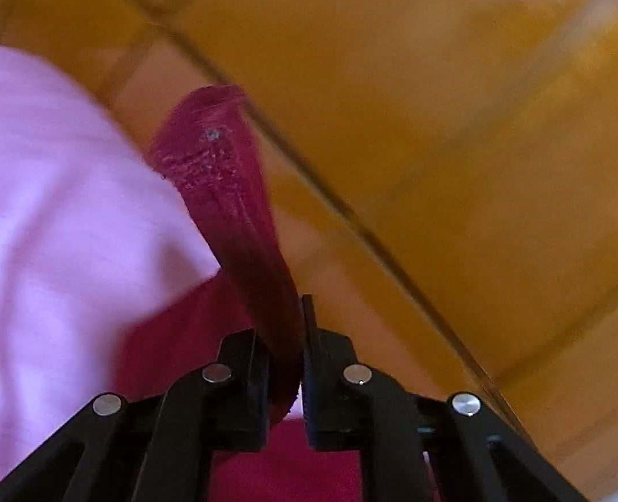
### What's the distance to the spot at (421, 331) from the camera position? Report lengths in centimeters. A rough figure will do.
About 51cm.

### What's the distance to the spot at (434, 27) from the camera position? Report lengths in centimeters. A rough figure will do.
About 34cm.

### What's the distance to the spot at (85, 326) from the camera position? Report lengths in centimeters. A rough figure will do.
About 23cm.

